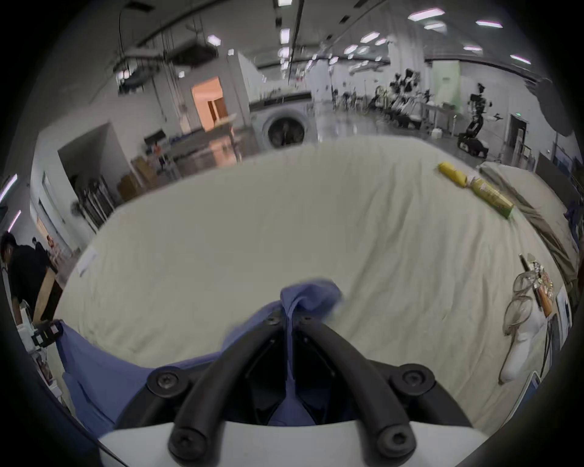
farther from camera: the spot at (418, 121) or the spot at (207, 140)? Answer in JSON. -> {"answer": "spot at (418, 121)"}
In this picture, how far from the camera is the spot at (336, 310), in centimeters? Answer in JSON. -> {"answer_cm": 20.2}
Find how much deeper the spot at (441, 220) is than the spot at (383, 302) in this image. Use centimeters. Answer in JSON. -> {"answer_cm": 6.8}
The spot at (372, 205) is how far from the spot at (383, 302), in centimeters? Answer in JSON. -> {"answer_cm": 20.6}
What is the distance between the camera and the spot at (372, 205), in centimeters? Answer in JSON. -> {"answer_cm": 32.9}
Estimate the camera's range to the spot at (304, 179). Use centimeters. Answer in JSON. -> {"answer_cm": 45.3}
